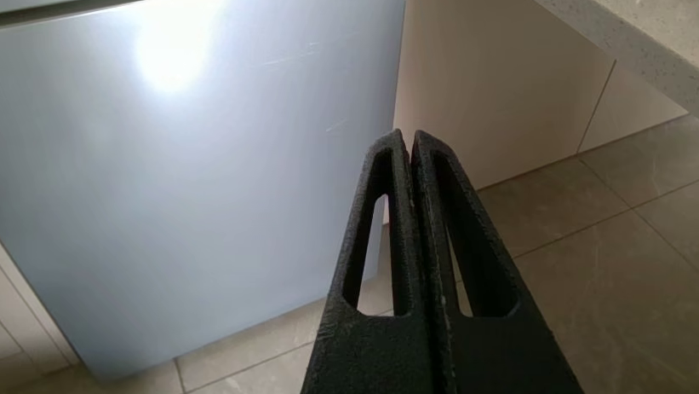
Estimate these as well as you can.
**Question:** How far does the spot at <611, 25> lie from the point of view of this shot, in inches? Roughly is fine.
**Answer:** Close to 21 in.

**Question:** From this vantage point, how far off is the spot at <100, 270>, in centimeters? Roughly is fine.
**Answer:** Somewhere near 89 cm.

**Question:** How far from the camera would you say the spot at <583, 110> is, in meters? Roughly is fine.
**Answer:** Approximately 1.34 m.

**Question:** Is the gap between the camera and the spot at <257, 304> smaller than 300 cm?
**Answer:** yes

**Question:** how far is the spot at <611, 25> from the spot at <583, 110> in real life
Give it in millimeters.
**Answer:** They're about 878 mm apart.

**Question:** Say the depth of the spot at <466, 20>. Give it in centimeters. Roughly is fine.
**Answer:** Close to 98 cm.

